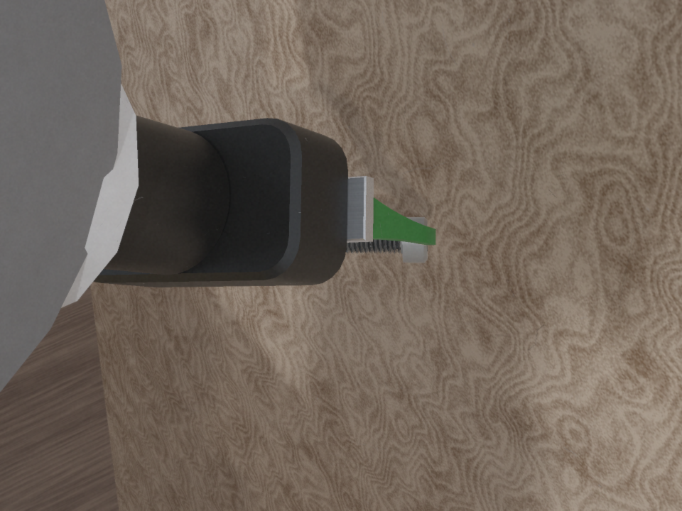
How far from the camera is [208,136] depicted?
0.313 meters

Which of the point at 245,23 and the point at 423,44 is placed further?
the point at 245,23

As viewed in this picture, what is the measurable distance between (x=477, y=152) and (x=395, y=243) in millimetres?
55

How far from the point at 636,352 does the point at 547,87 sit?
4.23 inches

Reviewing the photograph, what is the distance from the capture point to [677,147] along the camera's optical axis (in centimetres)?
34.5

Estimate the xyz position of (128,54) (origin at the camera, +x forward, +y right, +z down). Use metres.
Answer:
(0.718, -0.146, -0.139)

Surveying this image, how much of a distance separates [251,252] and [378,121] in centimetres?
20.2

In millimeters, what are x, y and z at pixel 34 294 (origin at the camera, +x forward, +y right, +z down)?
(222, -65, 8)

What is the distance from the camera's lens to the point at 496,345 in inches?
18.81

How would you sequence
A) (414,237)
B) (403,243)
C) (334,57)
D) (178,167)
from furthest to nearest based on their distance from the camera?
(334,57)
(403,243)
(414,237)
(178,167)

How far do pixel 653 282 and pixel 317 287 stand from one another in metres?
0.265

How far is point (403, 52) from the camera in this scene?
0.452 metres

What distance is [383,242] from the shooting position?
16.43 inches

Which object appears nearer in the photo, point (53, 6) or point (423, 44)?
point (53, 6)

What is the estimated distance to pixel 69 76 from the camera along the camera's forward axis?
0.206 m

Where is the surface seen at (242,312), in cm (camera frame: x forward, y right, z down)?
(72.4, -6.9, 4.0)

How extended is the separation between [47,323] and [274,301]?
43.9 cm

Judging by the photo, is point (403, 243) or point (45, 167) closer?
point (45, 167)

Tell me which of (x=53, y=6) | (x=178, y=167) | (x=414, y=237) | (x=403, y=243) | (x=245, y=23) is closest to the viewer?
(x=53, y=6)

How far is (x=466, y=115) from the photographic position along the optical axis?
1.418ft

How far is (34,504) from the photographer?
1494mm

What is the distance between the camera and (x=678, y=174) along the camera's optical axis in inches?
13.74

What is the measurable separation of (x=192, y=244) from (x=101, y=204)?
0.061 metres
